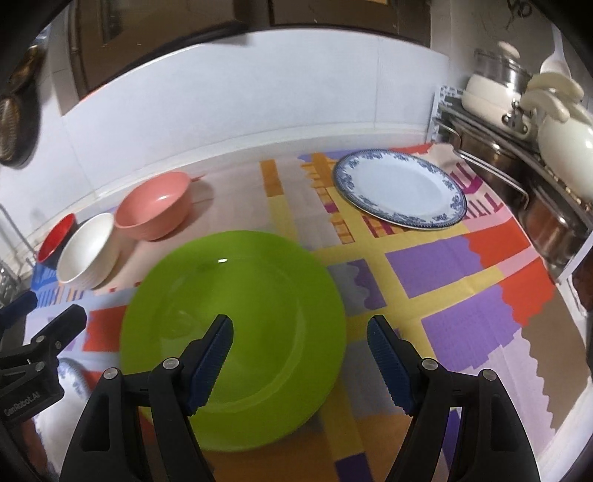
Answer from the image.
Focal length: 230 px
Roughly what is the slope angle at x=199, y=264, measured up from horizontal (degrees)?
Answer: 24 deg
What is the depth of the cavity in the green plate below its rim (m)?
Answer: 0.017 m
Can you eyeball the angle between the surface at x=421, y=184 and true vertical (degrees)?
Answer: 88 deg
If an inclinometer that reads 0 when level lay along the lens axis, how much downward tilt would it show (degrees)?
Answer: 47 deg
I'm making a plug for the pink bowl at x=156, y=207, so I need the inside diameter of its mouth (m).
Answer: 0.121 m
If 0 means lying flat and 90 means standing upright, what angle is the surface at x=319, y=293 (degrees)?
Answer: 17 deg
